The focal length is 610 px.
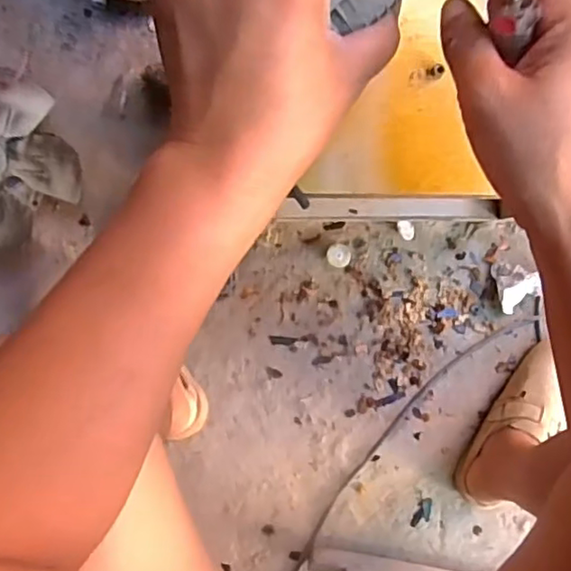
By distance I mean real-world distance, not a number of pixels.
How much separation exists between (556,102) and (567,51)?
2.3cm

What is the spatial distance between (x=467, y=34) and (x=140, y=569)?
1.132ft

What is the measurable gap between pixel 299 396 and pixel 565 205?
1.900ft

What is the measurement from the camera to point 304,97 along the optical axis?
26.5 centimetres

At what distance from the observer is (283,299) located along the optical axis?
79.5cm

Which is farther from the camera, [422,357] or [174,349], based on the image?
[422,357]

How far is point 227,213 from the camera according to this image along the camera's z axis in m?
0.268

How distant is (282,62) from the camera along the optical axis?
25.5 centimetres

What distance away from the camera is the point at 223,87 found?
258 mm

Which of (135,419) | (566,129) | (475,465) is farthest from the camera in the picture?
(475,465)

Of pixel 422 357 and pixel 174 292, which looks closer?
pixel 174 292

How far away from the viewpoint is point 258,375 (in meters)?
0.794

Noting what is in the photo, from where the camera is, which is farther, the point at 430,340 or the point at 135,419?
the point at 430,340

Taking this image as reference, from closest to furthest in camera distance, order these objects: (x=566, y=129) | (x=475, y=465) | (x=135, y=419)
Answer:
1. (x=566, y=129)
2. (x=135, y=419)
3. (x=475, y=465)

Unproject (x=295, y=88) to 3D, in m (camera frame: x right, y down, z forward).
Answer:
(0.006, -0.078, 0.262)

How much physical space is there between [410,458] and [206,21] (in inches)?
25.73

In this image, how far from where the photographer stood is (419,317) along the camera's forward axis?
79.1cm

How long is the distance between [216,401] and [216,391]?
0.54 inches

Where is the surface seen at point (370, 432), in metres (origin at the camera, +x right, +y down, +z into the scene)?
(0.114, 0.195, 0.785)

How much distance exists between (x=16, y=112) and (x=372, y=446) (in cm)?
55.7

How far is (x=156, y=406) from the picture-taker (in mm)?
285

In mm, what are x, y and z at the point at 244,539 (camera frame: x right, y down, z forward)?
(-51, 334, 793)

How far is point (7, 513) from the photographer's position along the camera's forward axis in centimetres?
25.9
